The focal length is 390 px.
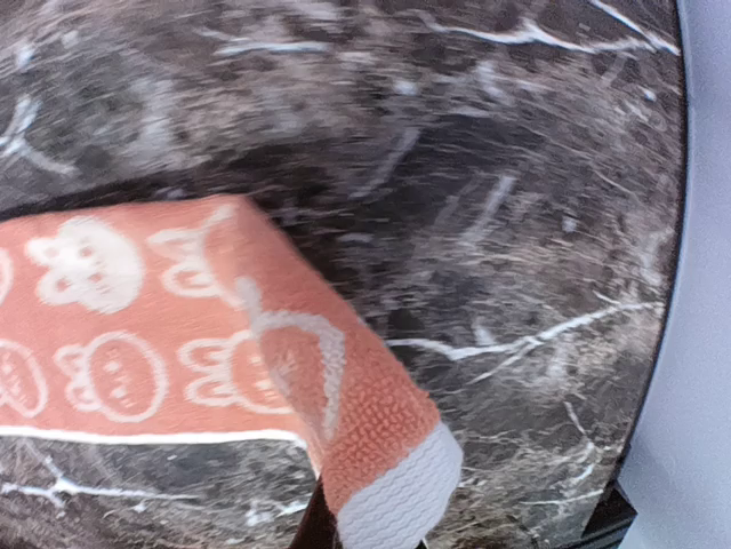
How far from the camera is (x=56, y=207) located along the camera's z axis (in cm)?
15.2

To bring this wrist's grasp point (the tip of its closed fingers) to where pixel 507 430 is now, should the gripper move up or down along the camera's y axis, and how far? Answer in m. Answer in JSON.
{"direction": "down", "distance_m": 0.043}

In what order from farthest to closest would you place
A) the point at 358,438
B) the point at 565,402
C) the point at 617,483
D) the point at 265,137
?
1. the point at 617,483
2. the point at 565,402
3. the point at 265,137
4. the point at 358,438

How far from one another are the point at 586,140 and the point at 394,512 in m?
0.20

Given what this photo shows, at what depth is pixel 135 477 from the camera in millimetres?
193

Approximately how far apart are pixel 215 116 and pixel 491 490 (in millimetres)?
275

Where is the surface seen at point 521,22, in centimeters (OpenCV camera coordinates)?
(8.5, -12.8, 15.8)

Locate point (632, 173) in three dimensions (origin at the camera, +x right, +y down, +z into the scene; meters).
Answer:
(0.164, -0.060, 0.186)

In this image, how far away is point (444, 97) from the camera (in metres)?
0.16

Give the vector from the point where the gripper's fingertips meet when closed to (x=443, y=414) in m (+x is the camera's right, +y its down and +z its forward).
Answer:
(0.049, 0.026, 0.112)

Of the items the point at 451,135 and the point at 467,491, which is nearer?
the point at 451,135

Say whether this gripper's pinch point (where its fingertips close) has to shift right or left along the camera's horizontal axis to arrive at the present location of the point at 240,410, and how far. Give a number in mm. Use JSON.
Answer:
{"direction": "left", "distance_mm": 57}

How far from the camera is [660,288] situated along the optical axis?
8.23 inches

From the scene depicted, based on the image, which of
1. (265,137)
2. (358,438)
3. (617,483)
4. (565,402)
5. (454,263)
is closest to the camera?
(358,438)

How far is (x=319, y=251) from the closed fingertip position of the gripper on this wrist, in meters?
0.10

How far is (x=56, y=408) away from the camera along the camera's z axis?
0.17 m

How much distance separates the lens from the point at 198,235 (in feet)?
0.52

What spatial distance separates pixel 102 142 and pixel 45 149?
3.5cm

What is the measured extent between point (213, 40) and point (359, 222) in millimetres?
108

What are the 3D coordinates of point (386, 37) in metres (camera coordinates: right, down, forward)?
(0.014, -0.107, 0.154)

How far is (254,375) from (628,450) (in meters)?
0.36

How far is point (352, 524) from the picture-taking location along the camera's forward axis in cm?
6.6

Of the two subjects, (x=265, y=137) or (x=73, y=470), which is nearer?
(x=265, y=137)

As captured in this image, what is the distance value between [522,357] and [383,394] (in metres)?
0.15

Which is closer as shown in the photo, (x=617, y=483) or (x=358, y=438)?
(x=358, y=438)

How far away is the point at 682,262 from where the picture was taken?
22.4 centimetres

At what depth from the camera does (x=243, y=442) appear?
0.19 meters
